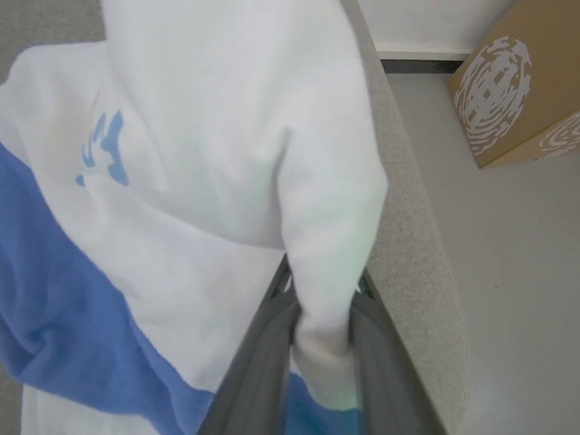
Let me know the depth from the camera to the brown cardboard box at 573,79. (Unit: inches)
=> It's 17.9 in away.
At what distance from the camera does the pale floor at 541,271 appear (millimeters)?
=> It's about 655 mm away.
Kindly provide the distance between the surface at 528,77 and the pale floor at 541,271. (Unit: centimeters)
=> That's roughly 45.4 cm.
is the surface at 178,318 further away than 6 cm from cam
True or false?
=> True.
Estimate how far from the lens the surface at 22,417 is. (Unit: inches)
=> It's 5.0 in away.
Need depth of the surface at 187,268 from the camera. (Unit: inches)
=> Roughly 4.3 in.
